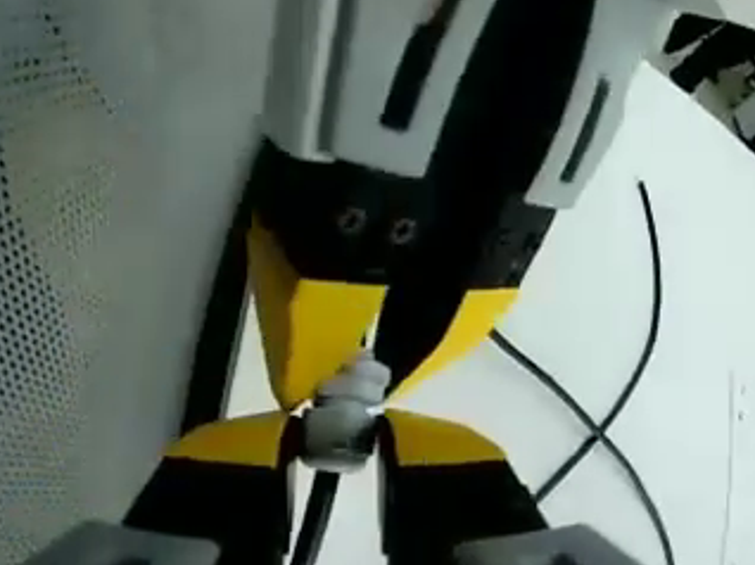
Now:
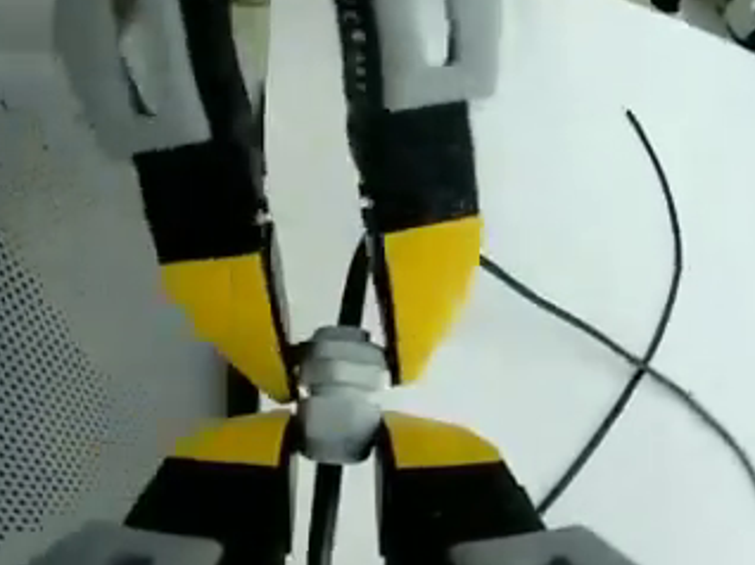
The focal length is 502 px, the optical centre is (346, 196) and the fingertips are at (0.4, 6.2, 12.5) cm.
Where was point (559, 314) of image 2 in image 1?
[526, 364]
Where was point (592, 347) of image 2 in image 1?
[554, 402]
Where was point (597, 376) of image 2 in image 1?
[555, 429]
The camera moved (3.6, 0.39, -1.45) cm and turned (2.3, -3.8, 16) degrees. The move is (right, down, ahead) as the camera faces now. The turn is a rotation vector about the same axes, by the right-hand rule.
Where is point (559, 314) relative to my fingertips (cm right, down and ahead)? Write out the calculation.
In image 1: (526, 364)
Lens distortion: too large to triangulate
Depth by eye ≈ 32.8 cm
Right of the camera ≈ 15.1 cm
Down from the camera ≈ 8.4 cm
From the fingertips = (right, down, depth) − fingertips = (15.1, 8.4, 32.8) − (0.4, 6.2, 12.5) = (14.7, 2.2, 20.3) cm
Would the fingertips close on that exact spot? no
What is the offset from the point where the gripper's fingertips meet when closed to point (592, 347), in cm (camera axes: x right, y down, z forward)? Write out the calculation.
In image 1: (554, 402)
Lens distortion: too large to triangulate
Depth by eye ≈ 32.1 cm
Right of the camera ≈ 17.8 cm
Down from the camera ≈ 11.0 cm
From the fingertips = (right, down, depth) − fingertips = (17.8, 11.0, 32.1) − (0.4, 6.2, 12.5) = (17.4, 4.8, 19.6) cm
Would the fingertips close on that exact spot? no
